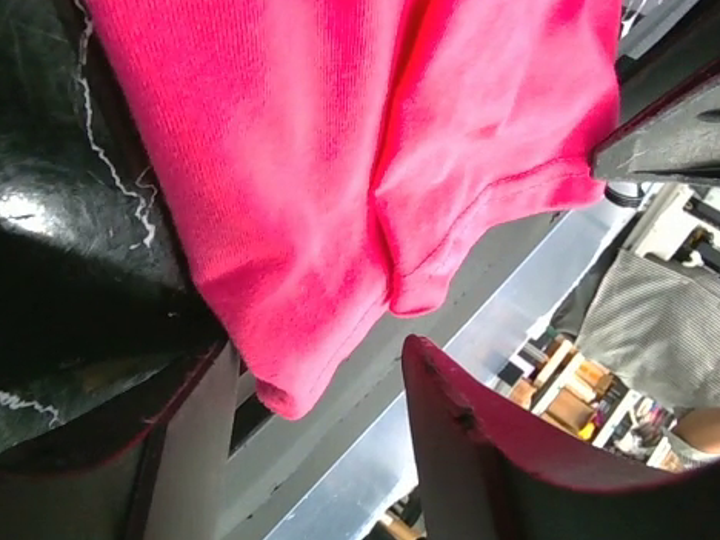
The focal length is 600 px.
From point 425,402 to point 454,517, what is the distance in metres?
0.03

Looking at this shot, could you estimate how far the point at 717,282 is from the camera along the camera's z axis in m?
1.34

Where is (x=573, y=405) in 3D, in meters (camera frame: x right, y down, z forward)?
(1.343, 0.856, 3.854)

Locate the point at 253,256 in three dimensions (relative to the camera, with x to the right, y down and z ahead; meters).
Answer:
(-0.022, -0.003, 0.120)

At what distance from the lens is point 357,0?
98 mm

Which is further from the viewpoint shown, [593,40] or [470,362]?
[470,362]

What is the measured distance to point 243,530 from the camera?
0.866ft

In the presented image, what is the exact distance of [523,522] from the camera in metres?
0.06

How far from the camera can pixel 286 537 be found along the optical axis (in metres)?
0.35

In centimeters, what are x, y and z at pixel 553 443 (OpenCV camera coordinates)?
(2.6, 2.3, 8.2)

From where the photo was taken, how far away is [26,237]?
0.09 m

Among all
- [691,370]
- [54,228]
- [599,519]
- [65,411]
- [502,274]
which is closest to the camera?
[599,519]

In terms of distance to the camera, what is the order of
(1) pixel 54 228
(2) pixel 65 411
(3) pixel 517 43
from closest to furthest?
(1) pixel 54 228
(2) pixel 65 411
(3) pixel 517 43

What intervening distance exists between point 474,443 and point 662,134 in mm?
161

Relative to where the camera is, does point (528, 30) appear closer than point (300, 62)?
No

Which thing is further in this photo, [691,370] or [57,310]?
[691,370]

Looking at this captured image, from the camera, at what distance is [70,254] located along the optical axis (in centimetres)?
9.5

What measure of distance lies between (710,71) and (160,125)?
0.593 feet

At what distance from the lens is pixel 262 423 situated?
21.1 centimetres

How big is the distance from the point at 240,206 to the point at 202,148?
0.02 metres

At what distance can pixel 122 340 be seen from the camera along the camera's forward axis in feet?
0.39

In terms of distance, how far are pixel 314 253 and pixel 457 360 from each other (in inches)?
13.02

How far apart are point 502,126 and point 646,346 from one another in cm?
140.9
